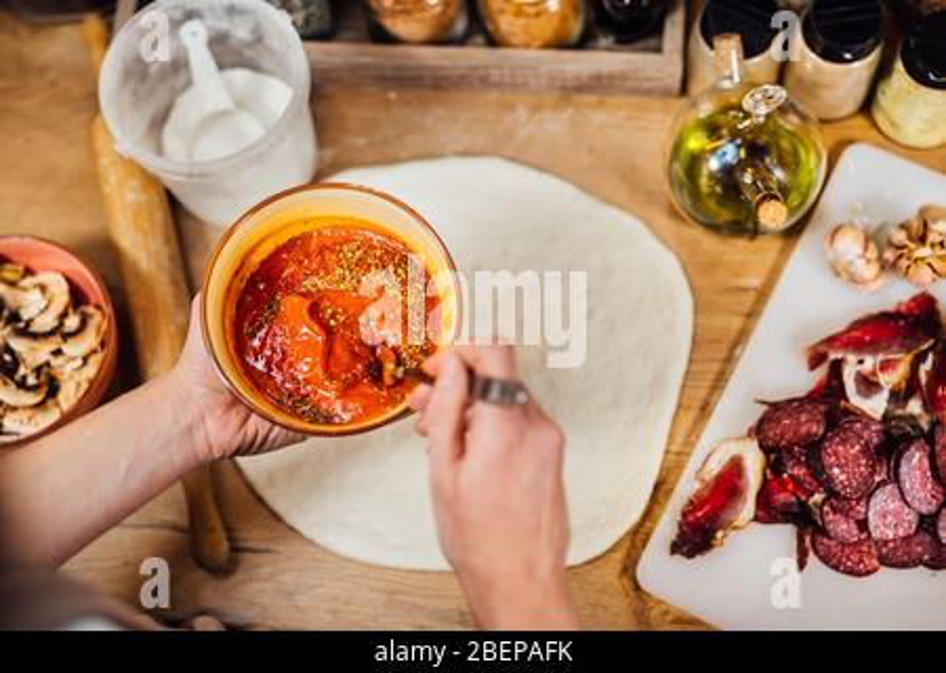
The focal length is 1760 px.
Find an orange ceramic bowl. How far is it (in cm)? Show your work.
Pixel: (291, 226)
Endpoints: (207, 345), (417, 213)
Span in the image = √((417 − 207)² + (345 − 213)²) = 248 px
Actual span ≈ 15.8 cm
Depth = focal length × actual span / span in the image = 1760 × 15.8 / 248 = 112.1 cm
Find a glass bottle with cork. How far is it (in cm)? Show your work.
Pixel: (745, 154)
Endpoints: (720, 36), (759, 232)
Span in the image = √((759 − 720)² + (232 − 36)²) = 200 px
Actual span ≈ 14.0 cm
Depth = focal length × actual span / span in the image = 1760 × 14.0 / 200 = 123.2 cm
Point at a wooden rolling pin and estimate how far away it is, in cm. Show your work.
Pixel: (154, 297)
Endpoints: (87, 15), (217, 570)
Span in the image = √((217 − 87)² + (570 − 15)²) = 570 px
Actual span ≈ 40.9 cm
Depth = focal length × actual span / span in the image = 1760 × 40.9 / 570 = 126.3 cm
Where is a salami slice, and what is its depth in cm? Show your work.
Pixel: (850, 459)
Endpoints: (850, 417), (850, 497)
Span in the image = 497 − 417 = 80 px
Actual span ≈ 5.4 cm
Depth = focal length × actual span / span in the image = 1760 × 5.4 / 80 = 118.8 cm
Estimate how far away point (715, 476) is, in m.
1.215
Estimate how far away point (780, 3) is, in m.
1.281
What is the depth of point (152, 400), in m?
1.174
